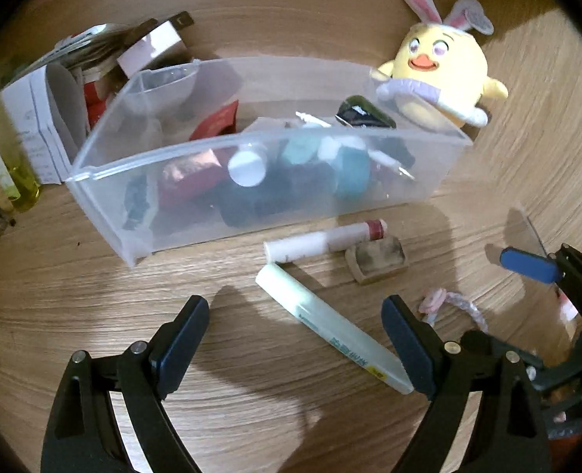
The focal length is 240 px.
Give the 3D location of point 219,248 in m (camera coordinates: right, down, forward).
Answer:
(-0.046, 0.008, 0.149)

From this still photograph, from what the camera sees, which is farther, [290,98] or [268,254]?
[290,98]

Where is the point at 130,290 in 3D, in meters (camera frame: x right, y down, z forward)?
(-0.101, 0.034, 0.123)

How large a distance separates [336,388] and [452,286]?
115mm

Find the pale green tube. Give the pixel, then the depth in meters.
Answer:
[330,332], 0.113 meters

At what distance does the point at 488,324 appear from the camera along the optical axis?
12.9 centimetres

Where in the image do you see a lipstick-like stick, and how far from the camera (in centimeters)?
[323, 240], 14.5 centimeters

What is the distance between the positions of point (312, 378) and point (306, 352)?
0.015 m

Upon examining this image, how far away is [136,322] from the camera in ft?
0.368

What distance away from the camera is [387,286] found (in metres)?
0.144

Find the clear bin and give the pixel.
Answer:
[256, 219]

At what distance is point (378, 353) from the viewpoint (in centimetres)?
10.6

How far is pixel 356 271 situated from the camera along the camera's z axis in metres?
0.141

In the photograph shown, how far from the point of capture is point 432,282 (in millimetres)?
149

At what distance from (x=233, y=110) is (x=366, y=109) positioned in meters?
0.127

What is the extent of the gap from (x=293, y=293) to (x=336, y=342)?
3.4cm

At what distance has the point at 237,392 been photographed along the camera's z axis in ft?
0.329

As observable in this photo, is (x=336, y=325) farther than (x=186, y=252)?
No

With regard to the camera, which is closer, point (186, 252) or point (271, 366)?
point (271, 366)

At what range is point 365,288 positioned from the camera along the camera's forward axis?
0.143m
